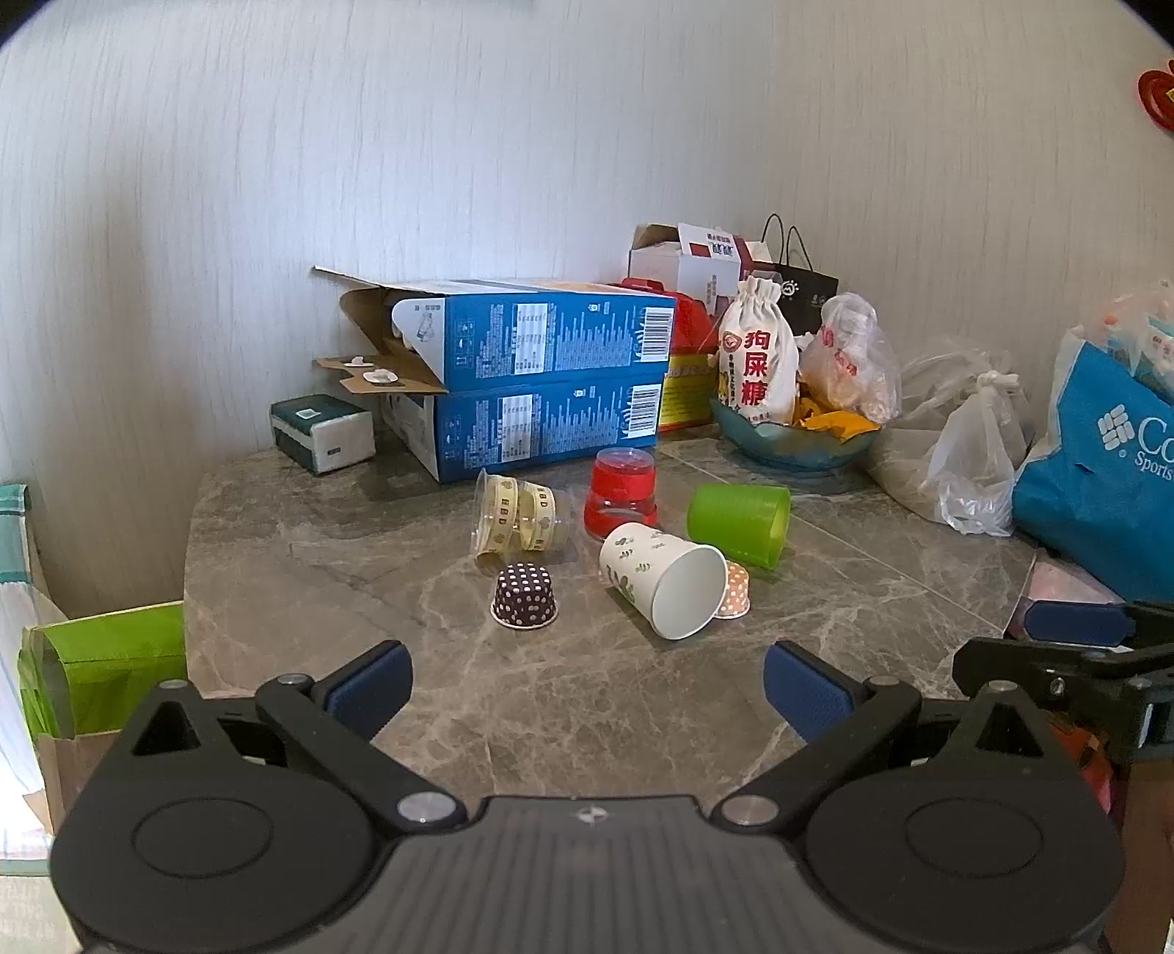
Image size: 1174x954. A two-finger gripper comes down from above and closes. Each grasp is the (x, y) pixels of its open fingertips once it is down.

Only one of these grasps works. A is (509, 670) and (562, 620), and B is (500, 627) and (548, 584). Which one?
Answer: B

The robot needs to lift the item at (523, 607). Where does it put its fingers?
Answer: [[482, 605], [569, 605]]

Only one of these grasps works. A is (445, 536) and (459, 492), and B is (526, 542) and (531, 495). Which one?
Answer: B

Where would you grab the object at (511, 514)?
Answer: [[463, 520], [568, 512]]

